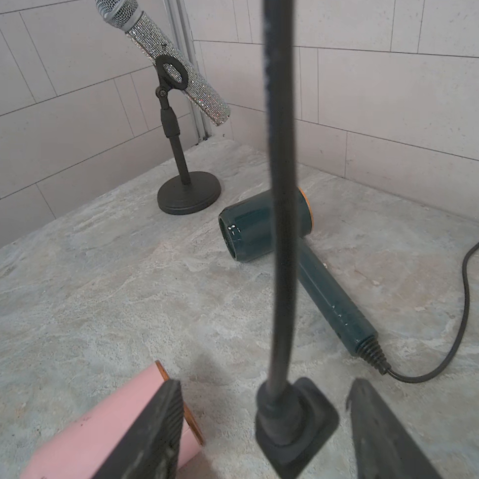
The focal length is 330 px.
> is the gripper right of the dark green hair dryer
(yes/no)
Yes
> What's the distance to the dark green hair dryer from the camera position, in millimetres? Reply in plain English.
Estimated at 430 mm.
